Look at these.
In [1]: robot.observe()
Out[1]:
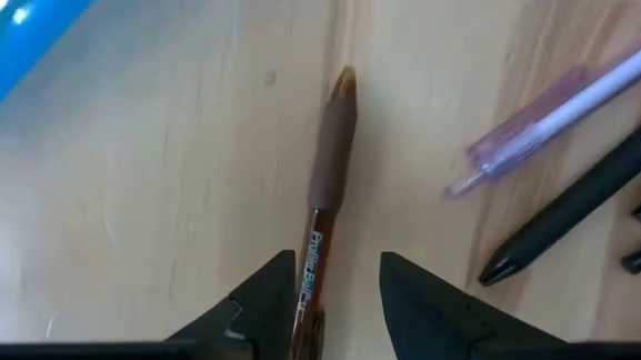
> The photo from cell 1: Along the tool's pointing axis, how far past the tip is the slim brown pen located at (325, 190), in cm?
1.8 centimetres
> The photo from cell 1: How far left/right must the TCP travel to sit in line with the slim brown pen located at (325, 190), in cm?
0.4 centimetres left
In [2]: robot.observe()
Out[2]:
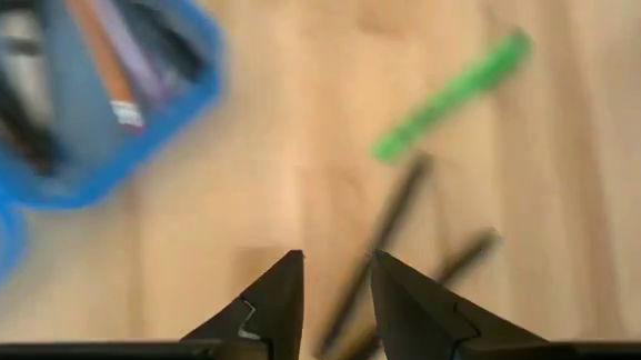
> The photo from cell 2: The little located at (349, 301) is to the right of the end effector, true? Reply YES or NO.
YES
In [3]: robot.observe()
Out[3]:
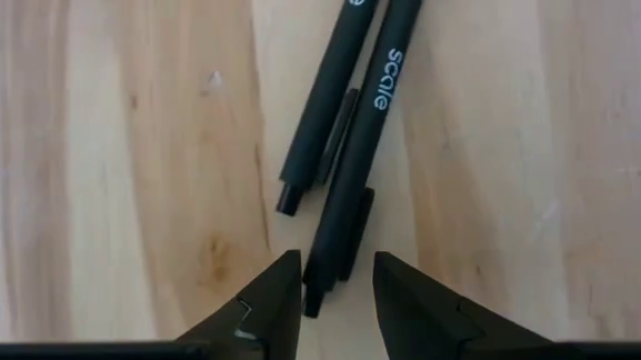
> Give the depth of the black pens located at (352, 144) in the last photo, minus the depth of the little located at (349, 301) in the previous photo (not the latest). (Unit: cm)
-11.6 centimetres
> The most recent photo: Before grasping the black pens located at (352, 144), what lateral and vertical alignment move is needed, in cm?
0.4 centimetres right / 3.5 centimetres up
